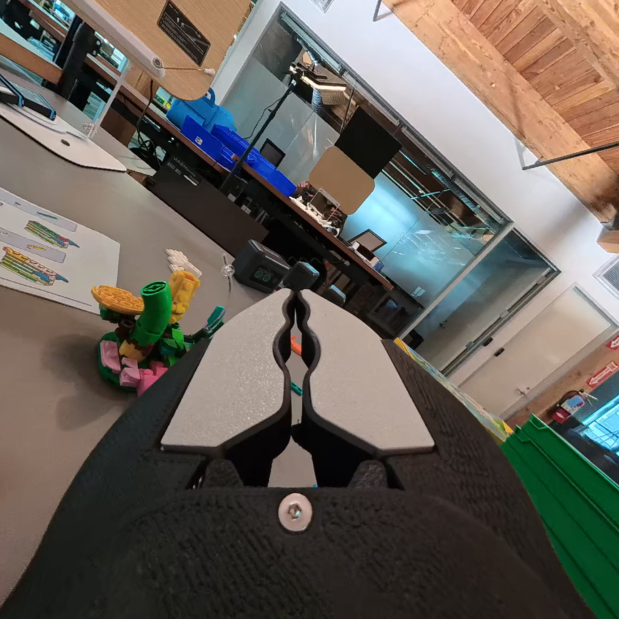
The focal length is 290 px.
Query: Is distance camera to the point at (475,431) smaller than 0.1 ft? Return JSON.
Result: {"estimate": false}
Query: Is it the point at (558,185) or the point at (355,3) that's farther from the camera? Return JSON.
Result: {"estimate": "point at (558,185)"}
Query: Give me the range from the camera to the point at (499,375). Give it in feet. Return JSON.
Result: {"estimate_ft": 14.6}
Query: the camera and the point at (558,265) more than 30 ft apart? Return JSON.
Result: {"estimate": false}
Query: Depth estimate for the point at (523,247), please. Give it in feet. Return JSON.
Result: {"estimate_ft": 13.3}
